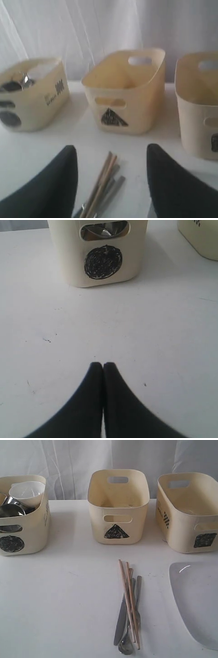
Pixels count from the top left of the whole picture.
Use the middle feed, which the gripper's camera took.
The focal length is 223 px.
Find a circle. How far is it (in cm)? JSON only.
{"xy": [103, 262], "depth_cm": 37.8}
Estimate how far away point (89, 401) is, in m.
0.079
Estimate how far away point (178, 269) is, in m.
0.455
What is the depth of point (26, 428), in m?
0.229
